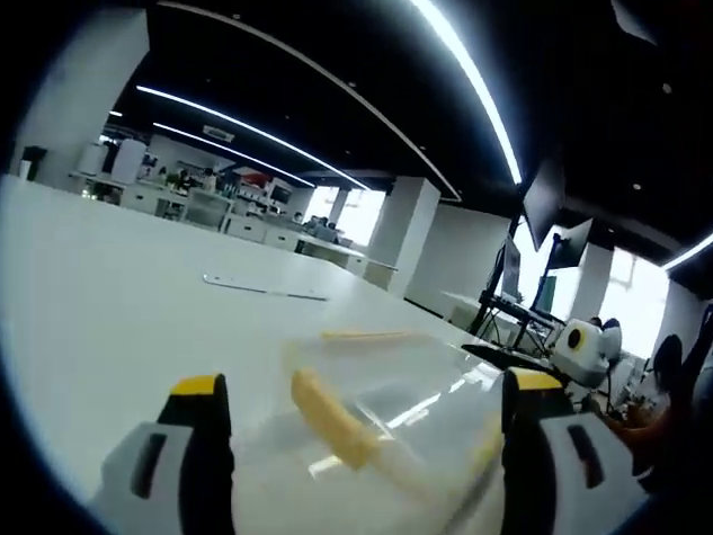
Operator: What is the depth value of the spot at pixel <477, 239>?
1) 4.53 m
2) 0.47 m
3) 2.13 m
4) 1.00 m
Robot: 1
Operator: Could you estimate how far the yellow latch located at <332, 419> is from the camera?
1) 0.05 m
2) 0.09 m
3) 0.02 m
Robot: 2
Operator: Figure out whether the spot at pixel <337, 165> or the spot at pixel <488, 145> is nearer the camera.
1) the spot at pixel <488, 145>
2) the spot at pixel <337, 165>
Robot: 1
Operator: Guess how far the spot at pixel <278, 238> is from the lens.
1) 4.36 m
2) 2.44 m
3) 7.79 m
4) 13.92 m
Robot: 2
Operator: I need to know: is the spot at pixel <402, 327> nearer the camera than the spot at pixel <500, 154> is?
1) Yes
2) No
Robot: 1
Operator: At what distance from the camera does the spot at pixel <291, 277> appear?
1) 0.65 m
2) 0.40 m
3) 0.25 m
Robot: 1
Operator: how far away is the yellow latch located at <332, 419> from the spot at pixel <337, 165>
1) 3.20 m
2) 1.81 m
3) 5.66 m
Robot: 3
